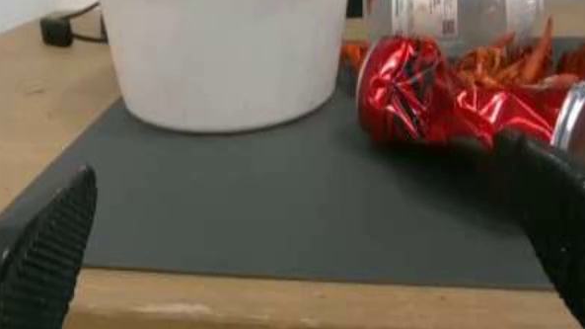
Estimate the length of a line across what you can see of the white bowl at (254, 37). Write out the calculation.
Actual size ≈ 17.6 cm
Endpoints: (110, 42), (342, 34)
Apparent size = sqrt((342 - 110)^2 + (42 - 34)^2) = 232 px
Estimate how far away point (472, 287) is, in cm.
19.8
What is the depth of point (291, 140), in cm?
33.3
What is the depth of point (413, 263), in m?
0.214
